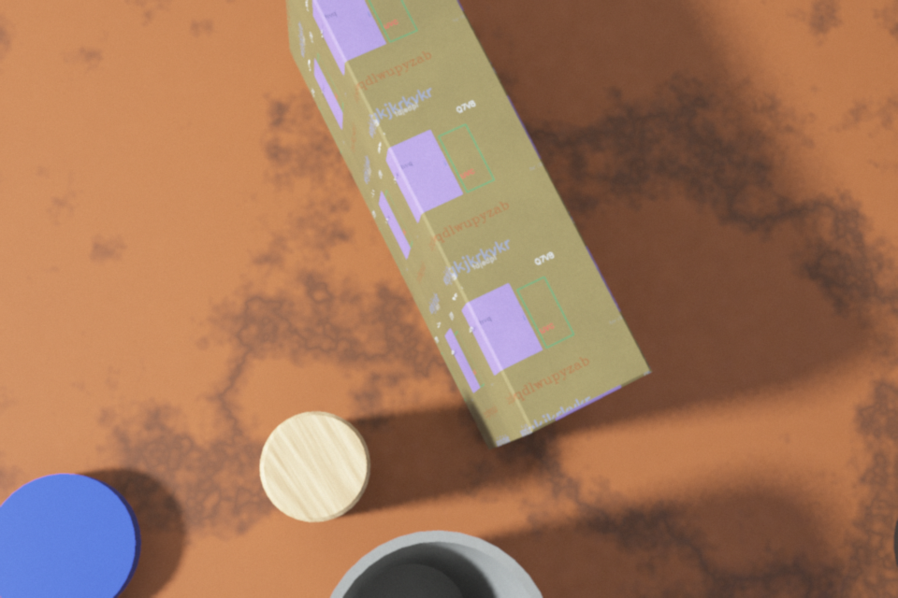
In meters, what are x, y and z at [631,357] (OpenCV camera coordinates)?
(0.054, 0.017, 0.348)

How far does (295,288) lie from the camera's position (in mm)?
436

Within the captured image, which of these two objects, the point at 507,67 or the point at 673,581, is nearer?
the point at 673,581

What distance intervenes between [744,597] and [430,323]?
0.153 meters

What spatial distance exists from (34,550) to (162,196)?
0.134 meters

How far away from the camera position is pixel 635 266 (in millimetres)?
450

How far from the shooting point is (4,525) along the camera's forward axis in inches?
15.63

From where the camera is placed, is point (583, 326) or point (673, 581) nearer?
point (583, 326)

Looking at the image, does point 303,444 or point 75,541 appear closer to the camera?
point 303,444

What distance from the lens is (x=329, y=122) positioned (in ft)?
1.437

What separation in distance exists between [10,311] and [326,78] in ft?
0.470

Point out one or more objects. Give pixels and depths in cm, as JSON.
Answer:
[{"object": "box", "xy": [465, 209], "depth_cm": 35.1}]

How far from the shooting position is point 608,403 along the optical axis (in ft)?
1.443

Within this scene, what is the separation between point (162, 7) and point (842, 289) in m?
0.285

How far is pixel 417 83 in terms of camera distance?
0.357 meters

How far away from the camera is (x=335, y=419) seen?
37.0 centimetres

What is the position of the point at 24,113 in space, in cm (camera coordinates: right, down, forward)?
(-15.8, -6.9, 43.7)

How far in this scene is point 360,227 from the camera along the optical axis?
1.451 feet
